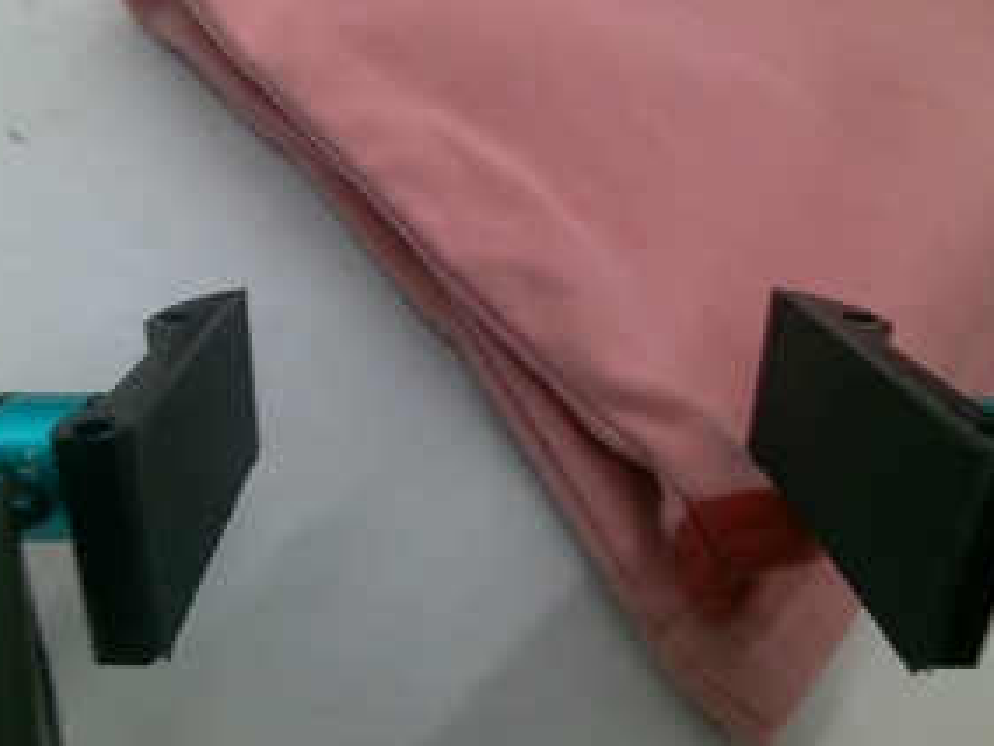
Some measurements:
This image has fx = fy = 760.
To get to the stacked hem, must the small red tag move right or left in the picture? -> left
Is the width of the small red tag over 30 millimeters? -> no
